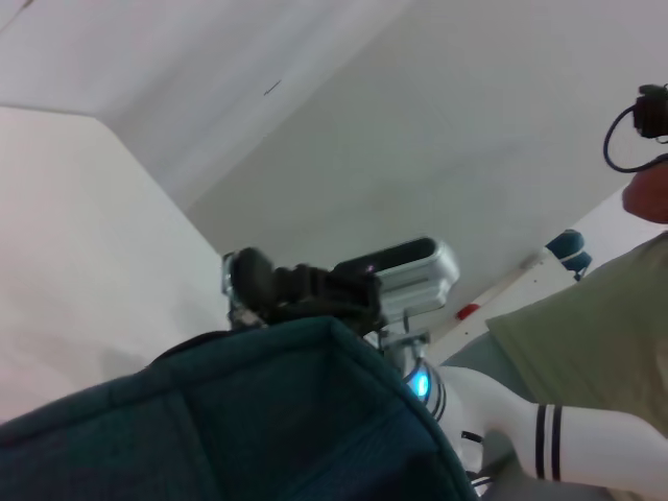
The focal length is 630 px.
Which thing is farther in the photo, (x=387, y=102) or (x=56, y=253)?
(x=387, y=102)

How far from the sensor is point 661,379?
779 mm

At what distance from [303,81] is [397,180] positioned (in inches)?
14.76

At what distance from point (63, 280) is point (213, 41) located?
0.430 metres

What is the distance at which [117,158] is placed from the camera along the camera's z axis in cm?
75.1

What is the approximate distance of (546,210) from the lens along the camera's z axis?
160.6cm

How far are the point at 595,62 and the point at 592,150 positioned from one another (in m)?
0.208

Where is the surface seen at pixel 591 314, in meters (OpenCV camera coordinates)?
(0.354, 0.082, 0.862)

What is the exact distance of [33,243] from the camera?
1.692 ft

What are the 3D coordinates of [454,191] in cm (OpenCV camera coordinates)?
(31.9, -15.6, 159.6)

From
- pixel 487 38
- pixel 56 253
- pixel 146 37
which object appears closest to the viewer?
pixel 56 253

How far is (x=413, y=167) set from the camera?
1581 millimetres

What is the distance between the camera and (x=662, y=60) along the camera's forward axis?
150.1cm

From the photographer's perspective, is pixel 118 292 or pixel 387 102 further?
pixel 387 102

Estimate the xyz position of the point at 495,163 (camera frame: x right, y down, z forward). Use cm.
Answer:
(41.5, -22.3, 157.8)

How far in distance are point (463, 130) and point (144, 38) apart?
3.358 ft

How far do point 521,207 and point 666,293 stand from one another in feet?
2.687

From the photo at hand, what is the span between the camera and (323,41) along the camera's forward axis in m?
1.196

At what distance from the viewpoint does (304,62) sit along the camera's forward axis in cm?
122.1

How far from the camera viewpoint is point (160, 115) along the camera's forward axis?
91.2 cm

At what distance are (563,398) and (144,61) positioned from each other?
26.11 inches

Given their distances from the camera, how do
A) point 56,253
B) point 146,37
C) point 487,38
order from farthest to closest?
point 487,38 → point 146,37 → point 56,253

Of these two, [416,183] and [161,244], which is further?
[416,183]
